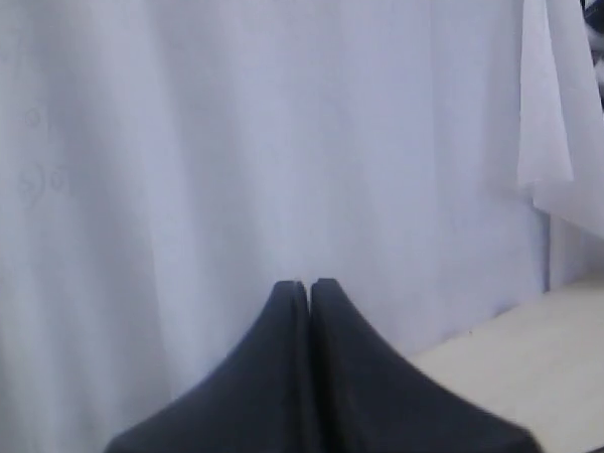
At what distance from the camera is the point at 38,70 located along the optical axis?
52.6 cm

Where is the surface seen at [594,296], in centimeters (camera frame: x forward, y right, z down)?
(99.9, 58.2, 13.9)

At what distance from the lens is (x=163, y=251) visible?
0.63m

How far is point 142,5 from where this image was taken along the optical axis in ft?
1.85

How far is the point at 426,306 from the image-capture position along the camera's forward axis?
89.4cm

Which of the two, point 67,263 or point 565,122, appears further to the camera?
point 565,122

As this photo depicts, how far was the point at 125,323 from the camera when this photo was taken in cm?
61.7

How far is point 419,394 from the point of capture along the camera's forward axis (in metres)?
0.07

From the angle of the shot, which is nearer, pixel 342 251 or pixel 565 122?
pixel 342 251

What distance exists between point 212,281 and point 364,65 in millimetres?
387

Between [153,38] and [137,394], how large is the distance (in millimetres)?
437

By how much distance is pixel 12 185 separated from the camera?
531mm

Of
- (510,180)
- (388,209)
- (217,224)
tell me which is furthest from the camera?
(510,180)

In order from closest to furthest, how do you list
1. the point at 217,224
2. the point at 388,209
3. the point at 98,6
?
1. the point at 98,6
2. the point at 217,224
3. the point at 388,209

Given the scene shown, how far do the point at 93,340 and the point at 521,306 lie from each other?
798mm

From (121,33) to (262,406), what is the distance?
584 mm

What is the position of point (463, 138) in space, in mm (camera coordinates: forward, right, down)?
(879, 288, -157)

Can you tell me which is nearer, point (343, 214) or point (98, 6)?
point (98, 6)

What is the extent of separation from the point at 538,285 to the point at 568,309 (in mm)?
112

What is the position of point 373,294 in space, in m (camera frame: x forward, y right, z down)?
(0.824, 0.119, 0.112)

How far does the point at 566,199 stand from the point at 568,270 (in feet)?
0.60

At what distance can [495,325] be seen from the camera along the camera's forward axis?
37.19 inches

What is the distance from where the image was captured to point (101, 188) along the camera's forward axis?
577 mm
